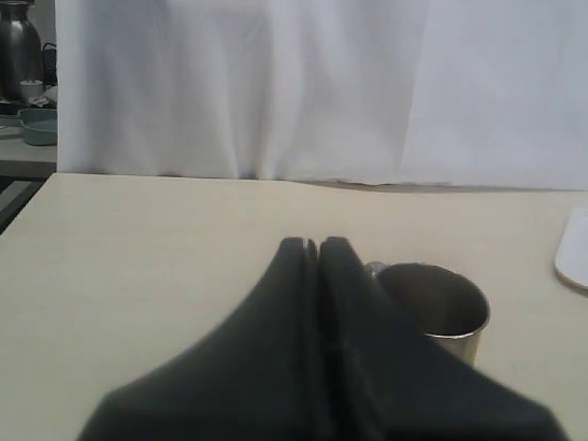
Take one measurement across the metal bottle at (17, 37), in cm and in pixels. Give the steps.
Actual span ≈ 17.9 cm
Opposite edges: (14, 1), (23, 101)
Apparent span = √((23 − 14)² + (101 − 1)²) = 100 px
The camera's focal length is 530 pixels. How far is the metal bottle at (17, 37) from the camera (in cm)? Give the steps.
Depth = focal length × actual span / apparent span = 530 × 17.9 / 100 = 94.9 cm
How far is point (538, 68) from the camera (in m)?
0.685
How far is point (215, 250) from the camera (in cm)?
53.8
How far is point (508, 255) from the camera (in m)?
0.578
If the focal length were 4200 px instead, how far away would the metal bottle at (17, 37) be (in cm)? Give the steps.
Depth = focal length × actual span / apparent span = 4200 × 17.9 / 100 = 751.8 cm
